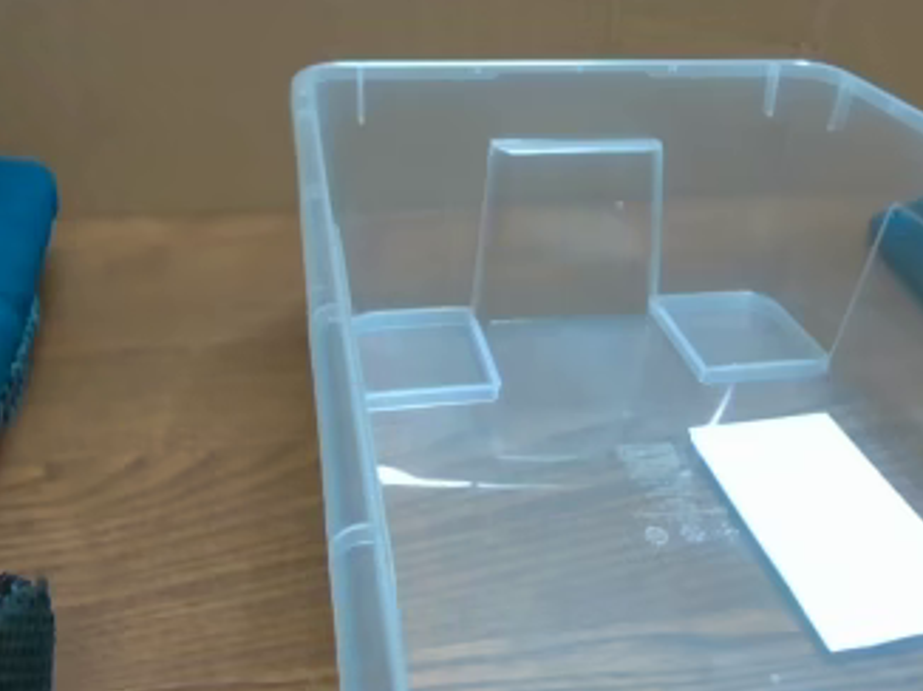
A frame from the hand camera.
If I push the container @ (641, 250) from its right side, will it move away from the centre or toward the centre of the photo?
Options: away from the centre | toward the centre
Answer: toward the centre
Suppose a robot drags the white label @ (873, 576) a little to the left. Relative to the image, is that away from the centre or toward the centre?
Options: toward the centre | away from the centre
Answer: toward the centre
